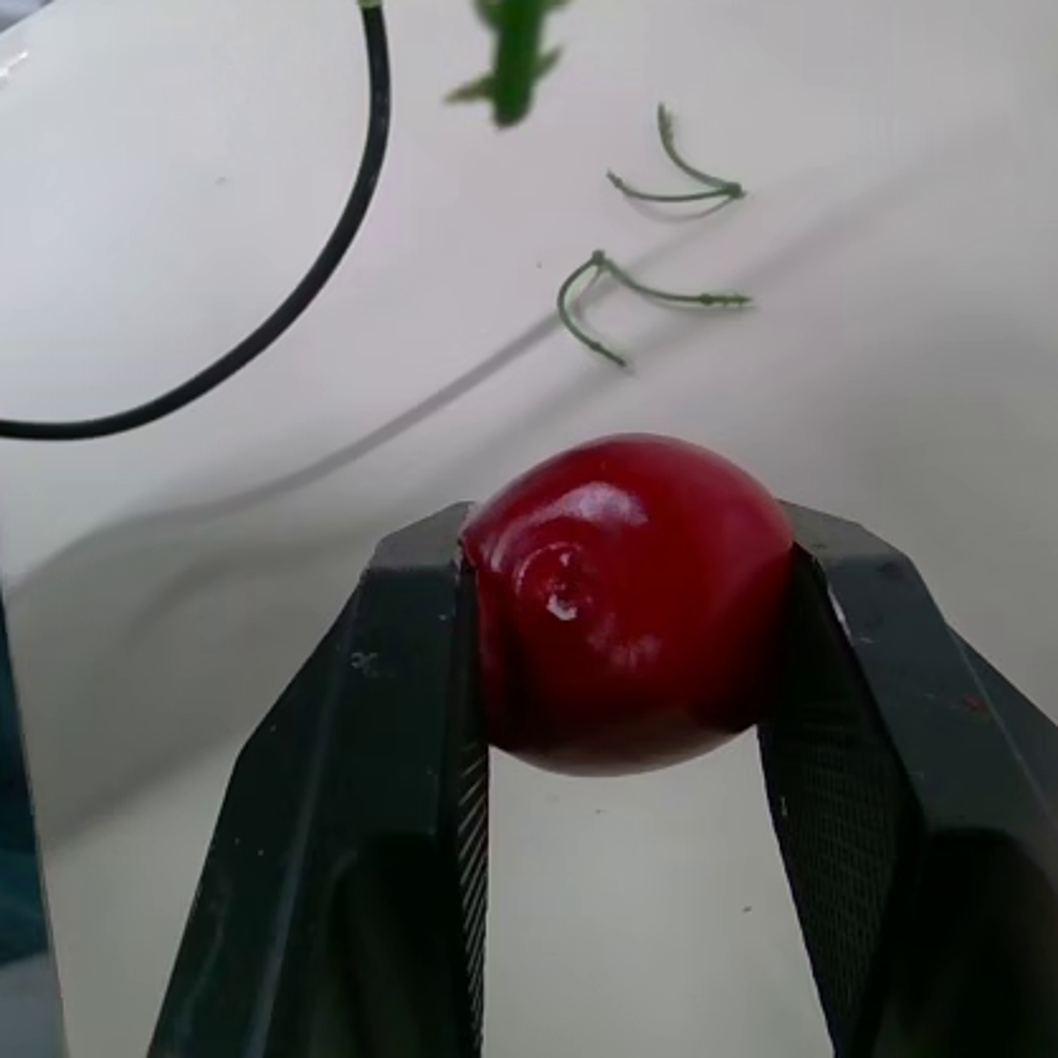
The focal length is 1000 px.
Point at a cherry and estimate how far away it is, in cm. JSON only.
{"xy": [628, 563], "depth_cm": 7.7}
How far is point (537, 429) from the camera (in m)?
0.259
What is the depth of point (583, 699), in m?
0.077
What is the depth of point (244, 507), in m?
0.278
